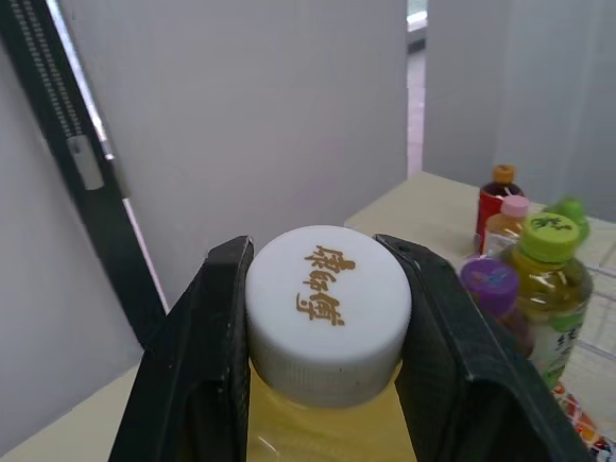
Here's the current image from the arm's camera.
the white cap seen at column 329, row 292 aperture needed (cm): 3
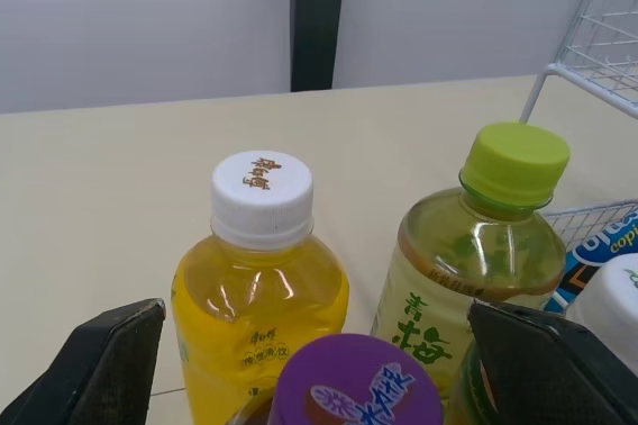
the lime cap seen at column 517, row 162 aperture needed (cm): 3
